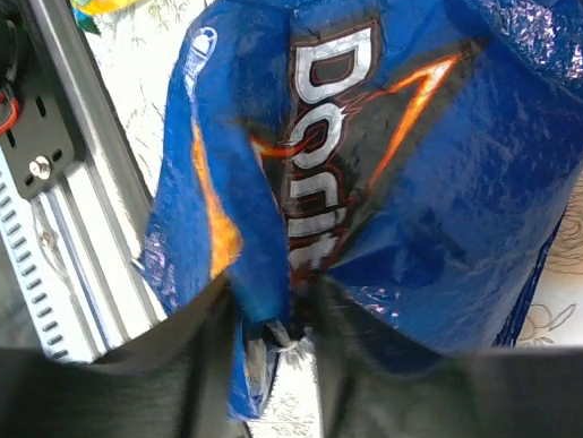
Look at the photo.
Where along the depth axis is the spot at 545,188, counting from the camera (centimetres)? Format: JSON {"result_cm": 13.5}
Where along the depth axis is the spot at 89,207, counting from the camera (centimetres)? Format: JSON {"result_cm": 28.2}
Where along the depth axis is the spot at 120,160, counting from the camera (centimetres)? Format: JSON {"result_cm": 26.6}
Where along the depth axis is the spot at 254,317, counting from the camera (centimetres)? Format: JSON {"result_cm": 11.8}
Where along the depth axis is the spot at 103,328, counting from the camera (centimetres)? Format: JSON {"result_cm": 28.7}
